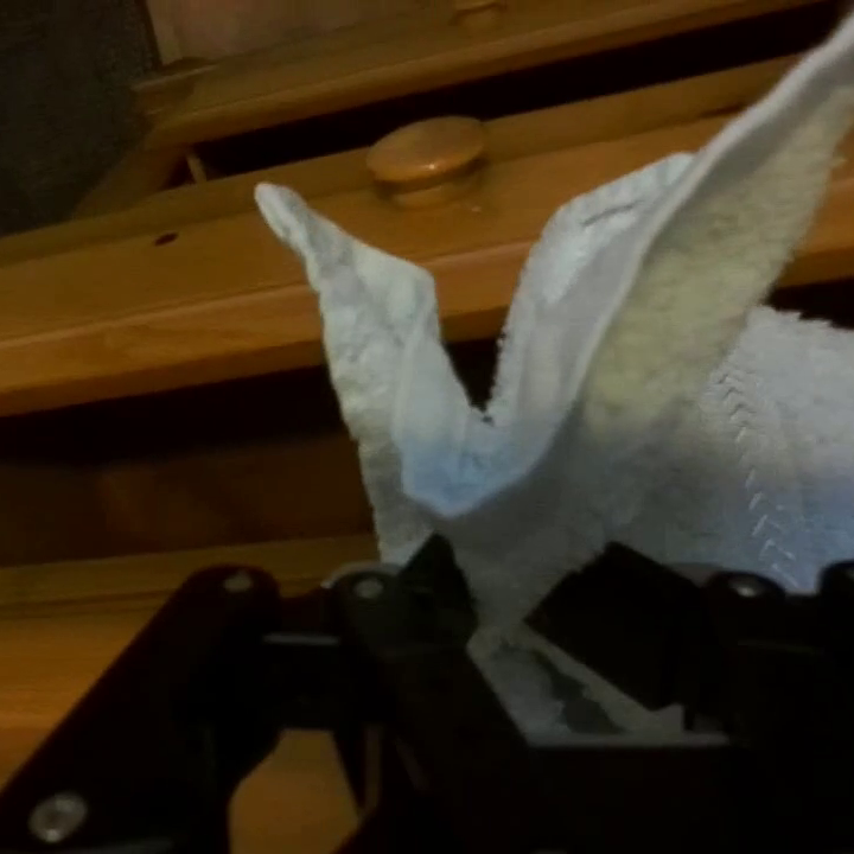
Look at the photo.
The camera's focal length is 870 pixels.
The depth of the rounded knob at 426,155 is 29.6 cm.
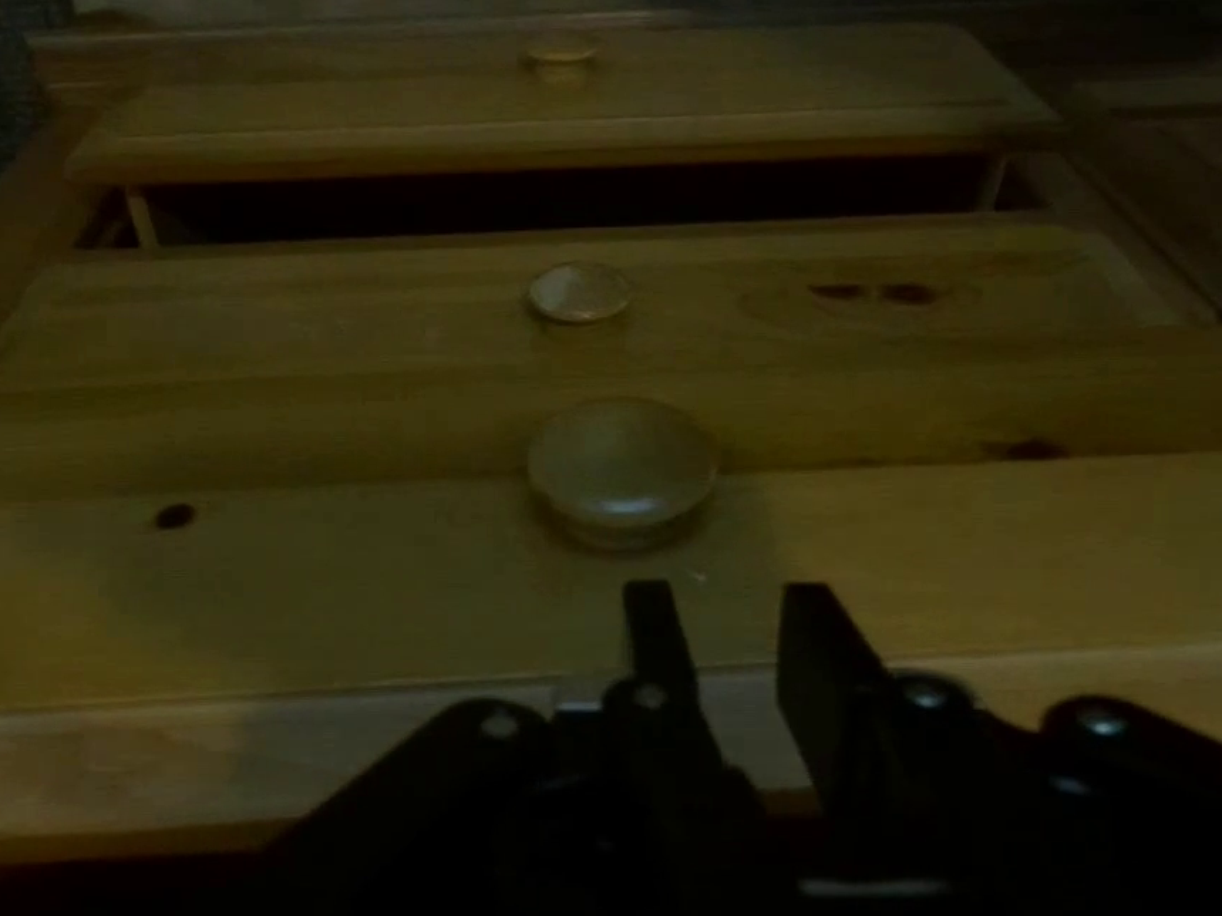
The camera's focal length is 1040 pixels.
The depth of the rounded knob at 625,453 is 24.2 cm.
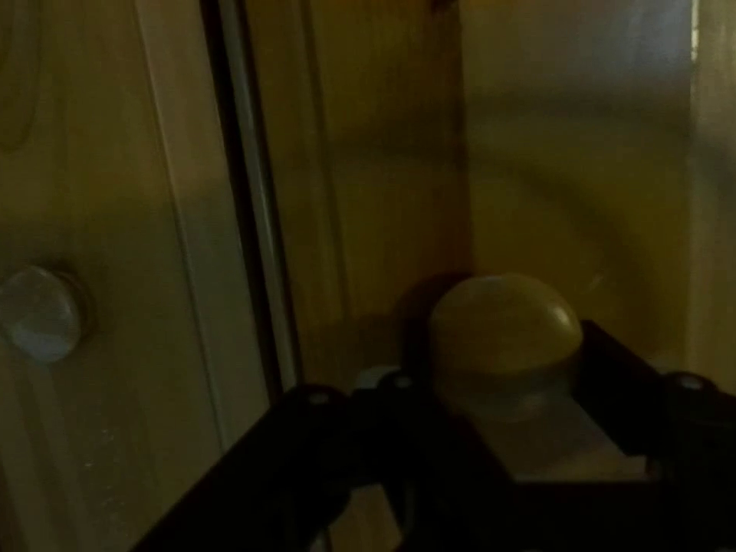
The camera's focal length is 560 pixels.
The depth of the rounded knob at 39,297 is 24.3 cm.
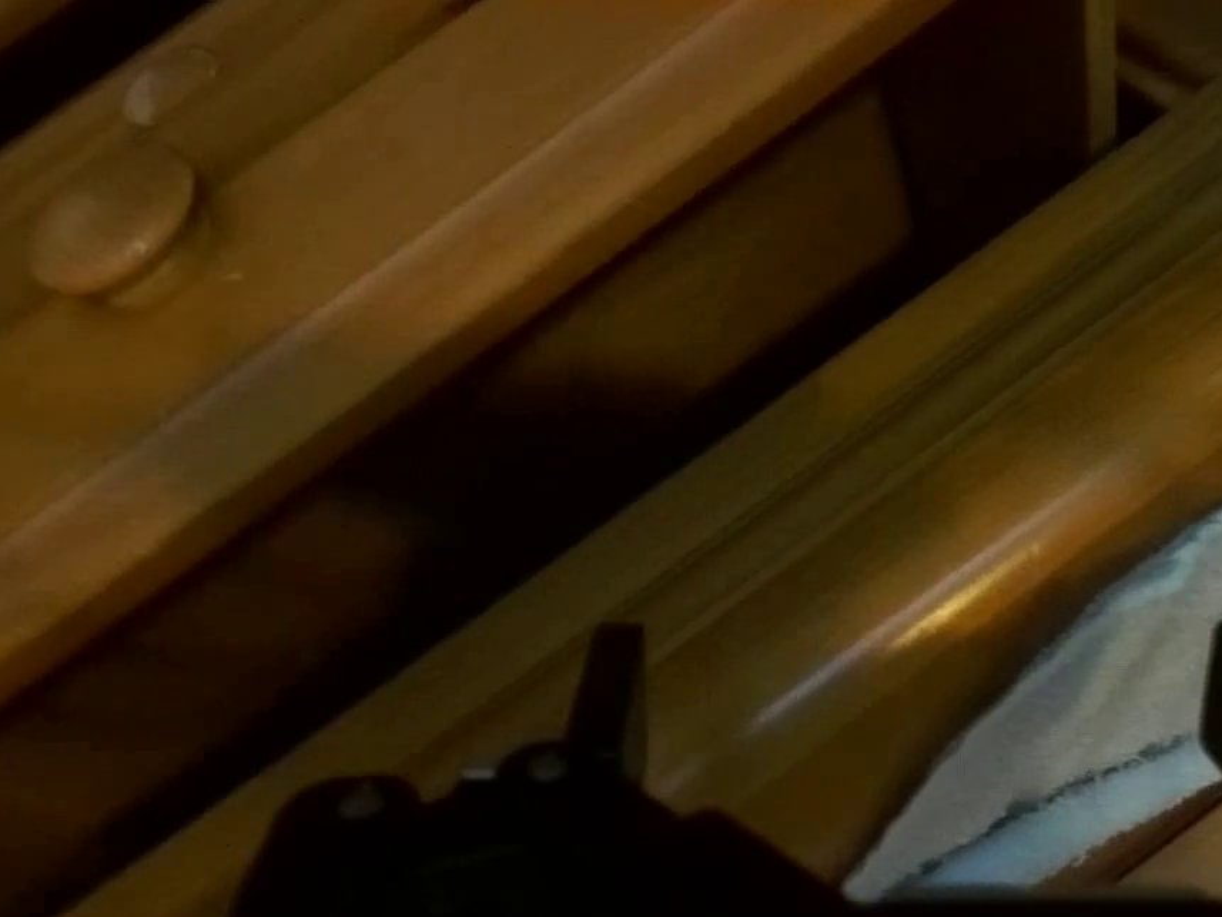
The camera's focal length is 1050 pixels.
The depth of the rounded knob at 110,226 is 24.2 cm.
